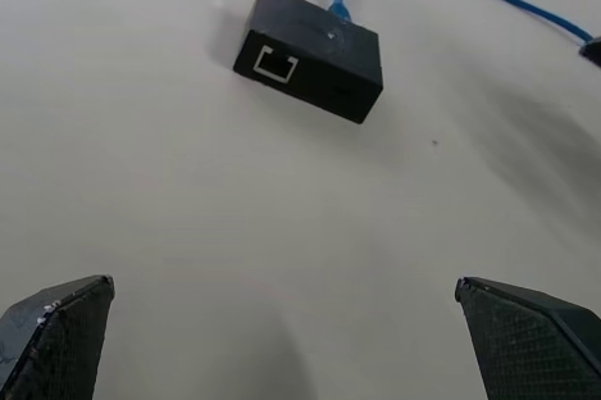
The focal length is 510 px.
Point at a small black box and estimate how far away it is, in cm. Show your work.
Position in the image: (304, 51)
Edges: (248, 26), (383, 82)
Span in the image = sqrt((383 - 248)**2 + (82 - 26)**2) = 146 px
True span ~ 5.4 cm
Depth = focal length * true span / span in the image = 510 * 5.4 / 146 = 18.9 cm
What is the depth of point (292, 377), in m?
0.123
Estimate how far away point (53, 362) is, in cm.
7.3
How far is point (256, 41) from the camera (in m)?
0.181
